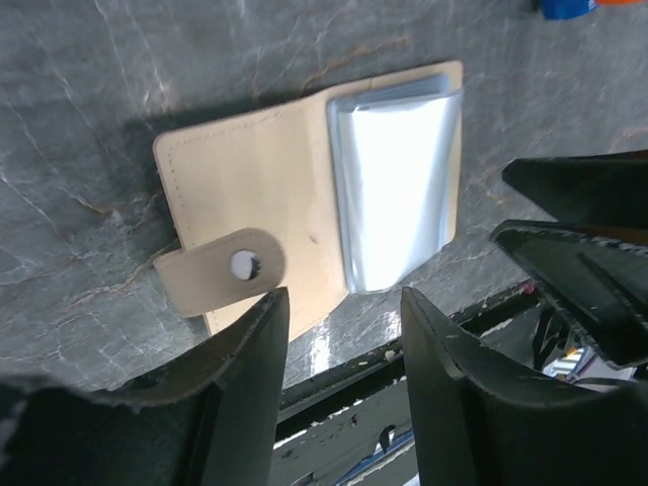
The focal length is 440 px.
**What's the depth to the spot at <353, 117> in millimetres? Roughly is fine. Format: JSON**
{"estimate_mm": 178}

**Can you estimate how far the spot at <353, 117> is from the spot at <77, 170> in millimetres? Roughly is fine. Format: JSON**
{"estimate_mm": 101}

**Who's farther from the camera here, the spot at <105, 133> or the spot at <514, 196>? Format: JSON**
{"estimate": "spot at <514, 196>"}

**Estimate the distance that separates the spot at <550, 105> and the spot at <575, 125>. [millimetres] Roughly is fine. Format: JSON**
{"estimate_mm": 46}

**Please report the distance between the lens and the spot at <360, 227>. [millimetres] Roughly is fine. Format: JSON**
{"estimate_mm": 202}

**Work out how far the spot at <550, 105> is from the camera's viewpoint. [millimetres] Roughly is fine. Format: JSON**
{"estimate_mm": 286}

